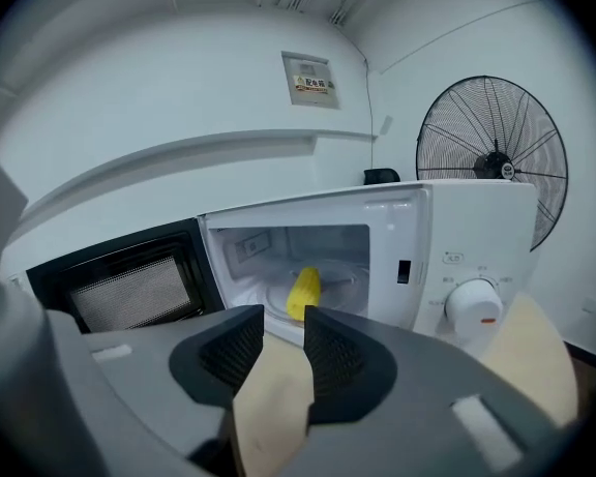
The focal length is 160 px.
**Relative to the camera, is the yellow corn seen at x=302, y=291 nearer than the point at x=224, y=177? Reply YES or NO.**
YES

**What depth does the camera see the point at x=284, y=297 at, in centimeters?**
It's about 33 cm away.

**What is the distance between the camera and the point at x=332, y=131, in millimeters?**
1100 mm, roughly.

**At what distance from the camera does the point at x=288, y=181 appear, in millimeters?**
It's roughly 1176 mm from the lens.

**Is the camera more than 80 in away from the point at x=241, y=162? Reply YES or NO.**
NO

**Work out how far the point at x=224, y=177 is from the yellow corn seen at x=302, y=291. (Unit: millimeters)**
Somewhere around 1037 mm.

